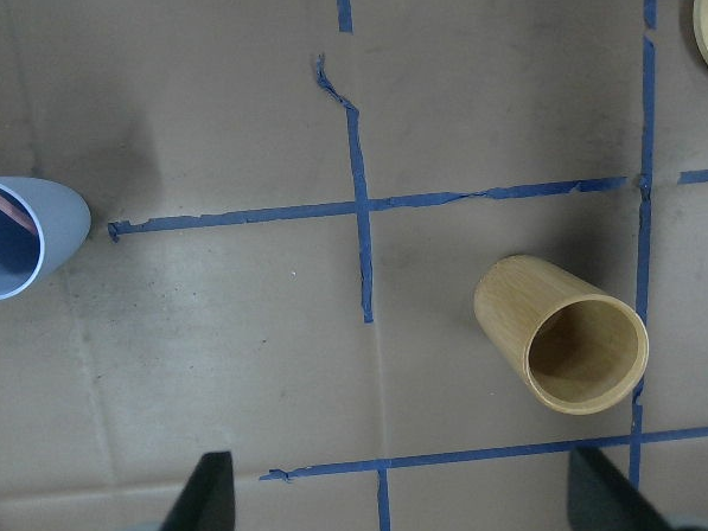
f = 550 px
Find which of pixel (495, 477) and pixel (668, 529) lies farther from the camera. Pixel (495, 477).
Checking: how far is pixel (530, 460) from my camera right now? Approximately 510 mm.
Pixel (247, 353) is how far from the camera? Approximately 478 mm.
What's the distance from my viewpoint to pixel (20, 71)? Approximately 420 mm.
What's the range from the camera to pixel (222, 388)? Approximately 485 mm.
Depth estimate for pixel (23, 378), please. Approximately 479 mm.
How far off is pixel (23, 378) from pixel (668, 529)? Approximately 511 mm.
